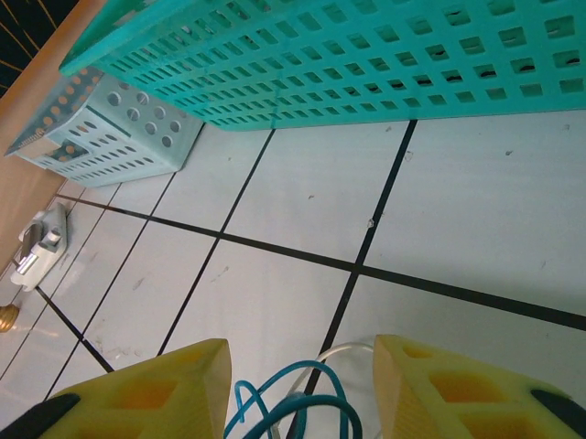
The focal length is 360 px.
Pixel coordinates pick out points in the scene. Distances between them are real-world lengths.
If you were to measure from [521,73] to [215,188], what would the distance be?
7.29 inches

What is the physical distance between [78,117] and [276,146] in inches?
5.33

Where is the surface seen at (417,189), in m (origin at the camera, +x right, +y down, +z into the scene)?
(0.052, -0.014, 0.150)

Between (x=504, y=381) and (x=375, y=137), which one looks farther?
(x=375, y=137)

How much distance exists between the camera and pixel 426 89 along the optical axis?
0.444 ft

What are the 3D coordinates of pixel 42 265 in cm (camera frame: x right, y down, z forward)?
(-24.8, 4.2, 35.5)

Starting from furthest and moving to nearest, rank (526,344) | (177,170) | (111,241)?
(111,241) > (177,170) > (526,344)

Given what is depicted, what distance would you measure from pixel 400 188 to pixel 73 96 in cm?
40.4

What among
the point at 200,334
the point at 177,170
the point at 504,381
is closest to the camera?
the point at 504,381

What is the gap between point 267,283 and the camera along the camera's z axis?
0.576ft

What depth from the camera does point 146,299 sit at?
23.3cm

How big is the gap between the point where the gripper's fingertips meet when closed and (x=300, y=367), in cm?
5.4

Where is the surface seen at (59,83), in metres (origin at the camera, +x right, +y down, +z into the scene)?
(-0.256, -0.154, 0.393)

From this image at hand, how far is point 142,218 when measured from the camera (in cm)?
29.5

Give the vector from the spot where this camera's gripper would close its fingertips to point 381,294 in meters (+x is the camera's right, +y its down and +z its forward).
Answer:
(0.032, -0.007, 0.044)

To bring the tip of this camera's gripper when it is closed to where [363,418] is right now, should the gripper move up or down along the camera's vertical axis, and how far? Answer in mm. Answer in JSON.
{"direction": "down", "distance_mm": 31}

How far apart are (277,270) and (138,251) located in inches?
5.73

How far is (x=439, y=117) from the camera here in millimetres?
156

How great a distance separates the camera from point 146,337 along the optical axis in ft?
0.70

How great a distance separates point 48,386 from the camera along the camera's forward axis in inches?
10.09

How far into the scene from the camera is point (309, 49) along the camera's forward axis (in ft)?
0.43

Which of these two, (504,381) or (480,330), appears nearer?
(504,381)

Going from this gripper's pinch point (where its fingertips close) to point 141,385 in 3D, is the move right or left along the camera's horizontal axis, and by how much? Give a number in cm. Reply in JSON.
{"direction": "left", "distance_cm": 3.2}

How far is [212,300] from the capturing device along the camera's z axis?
19.4 cm

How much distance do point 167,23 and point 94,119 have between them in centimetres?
13.4

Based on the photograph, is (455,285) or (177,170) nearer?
(455,285)

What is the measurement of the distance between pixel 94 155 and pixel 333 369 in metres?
0.27
